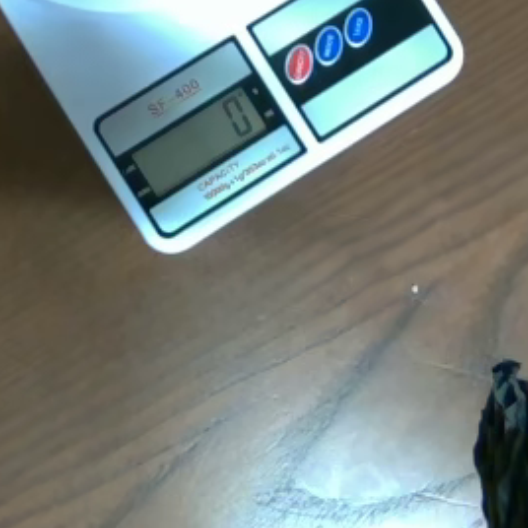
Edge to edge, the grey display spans two centimetres.
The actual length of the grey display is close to five centimetres.
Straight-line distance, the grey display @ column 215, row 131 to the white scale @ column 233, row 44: four centimetres.
